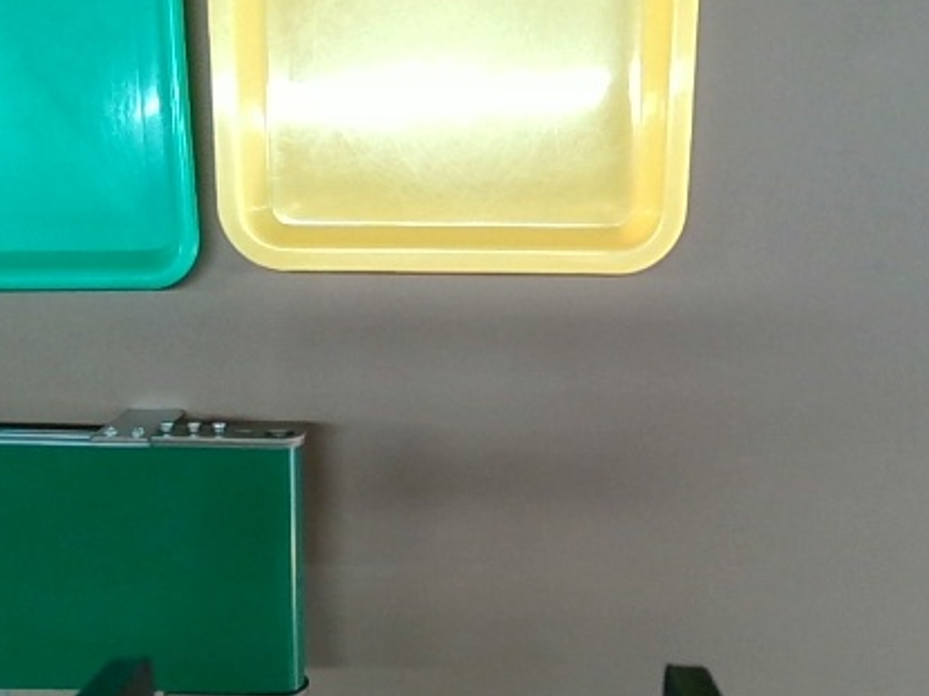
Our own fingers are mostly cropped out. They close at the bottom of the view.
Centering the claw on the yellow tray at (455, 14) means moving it 0.4 centimeters to the right and 22.3 centimeters up.
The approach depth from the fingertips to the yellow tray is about 35.7 centimeters.
